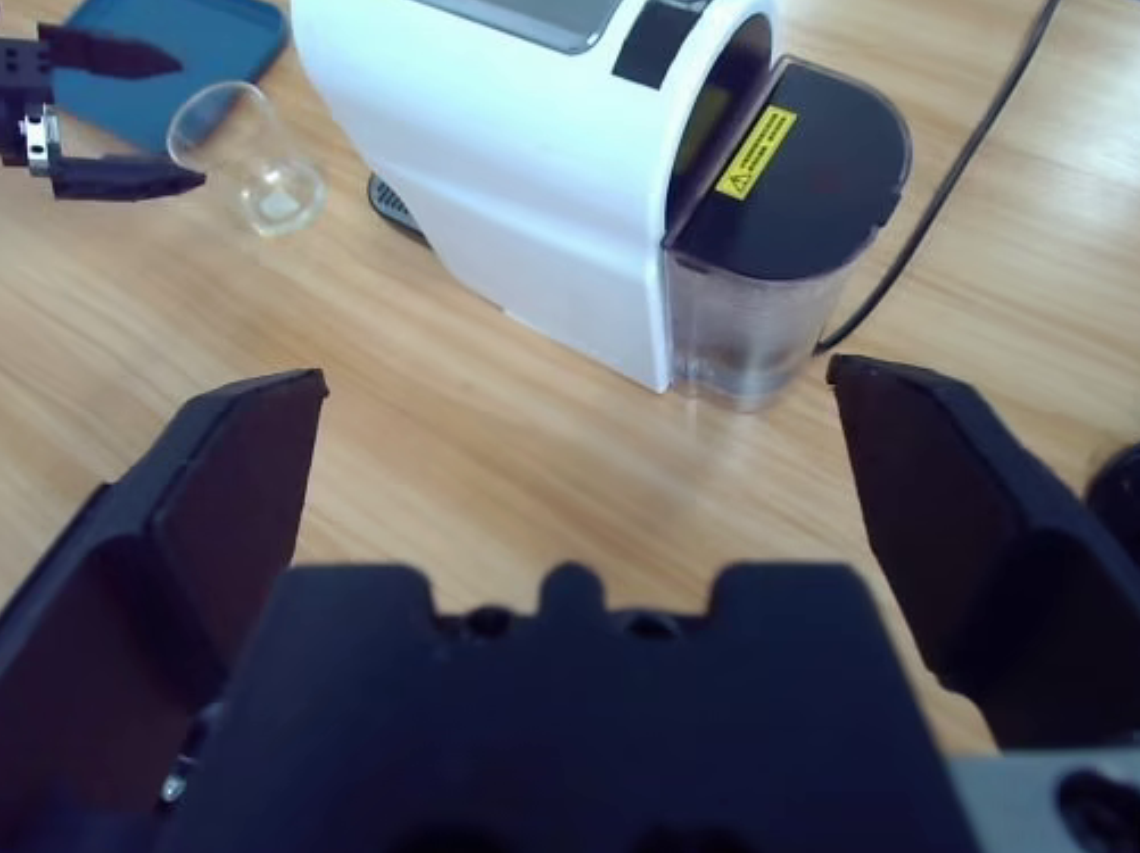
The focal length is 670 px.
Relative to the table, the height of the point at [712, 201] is 6.6 inches.
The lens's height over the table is 15.7 inches.
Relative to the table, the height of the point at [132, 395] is 0.0 inches.
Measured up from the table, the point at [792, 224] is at 6.6 inches.
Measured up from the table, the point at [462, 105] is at 7.5 inches.
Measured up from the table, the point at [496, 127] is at 7.4 inches.
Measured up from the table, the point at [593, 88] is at 8.4 inches.
